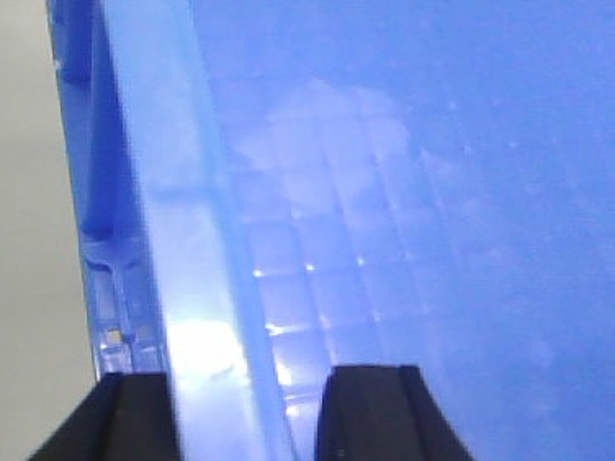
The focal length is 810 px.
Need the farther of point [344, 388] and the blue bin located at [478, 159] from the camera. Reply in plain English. Of point [344, 388] and the blue bin located at [478, 159], the more distant from the viewpoint is the blue bin located at [478, 159].
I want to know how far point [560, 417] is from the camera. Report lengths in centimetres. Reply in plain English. The depth of point [560, 417] is 29.9 centimetres.
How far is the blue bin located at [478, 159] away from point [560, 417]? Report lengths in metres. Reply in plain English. As the crow flies, the blue bin located at [478, 159] to point [560, 417] is 0.106 metres.
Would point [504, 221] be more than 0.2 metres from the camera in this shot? Yes
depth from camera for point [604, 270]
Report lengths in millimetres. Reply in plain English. Measured from the camera, point [604, 270] is 334 millimetres away.
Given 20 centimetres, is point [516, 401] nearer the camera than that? No
